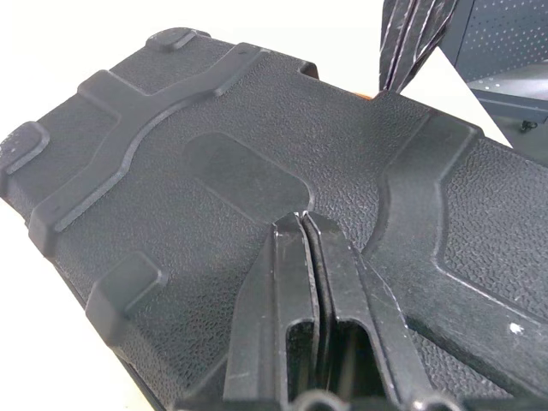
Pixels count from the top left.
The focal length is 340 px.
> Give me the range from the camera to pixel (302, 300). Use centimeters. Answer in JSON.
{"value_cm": 6.0}
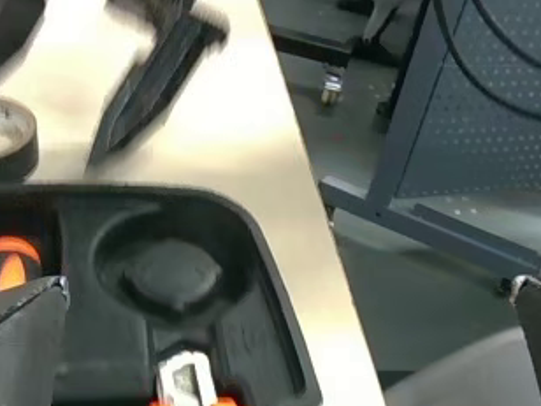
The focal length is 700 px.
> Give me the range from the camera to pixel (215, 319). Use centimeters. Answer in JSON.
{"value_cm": 24.0}
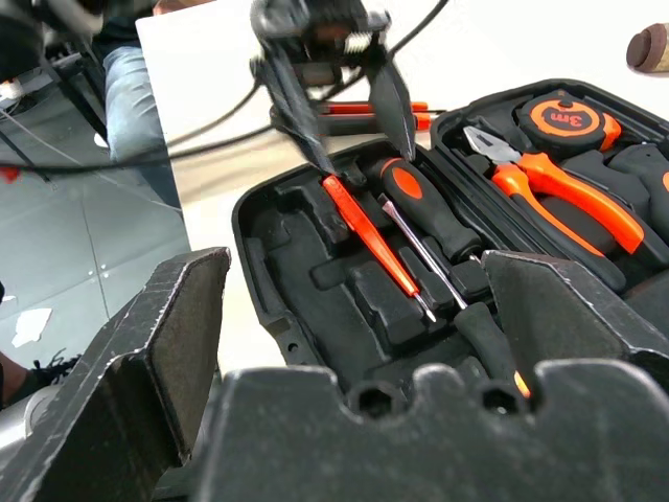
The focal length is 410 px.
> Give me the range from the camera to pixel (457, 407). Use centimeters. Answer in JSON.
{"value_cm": 4.9}
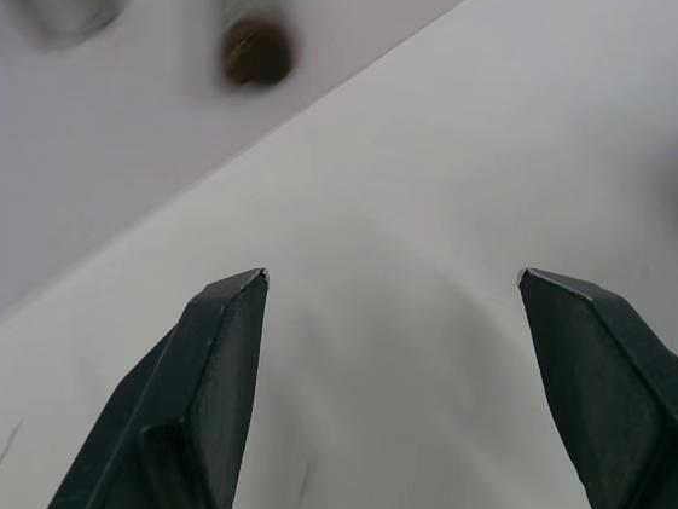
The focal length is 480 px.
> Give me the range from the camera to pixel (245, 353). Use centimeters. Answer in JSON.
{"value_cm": 8.1}
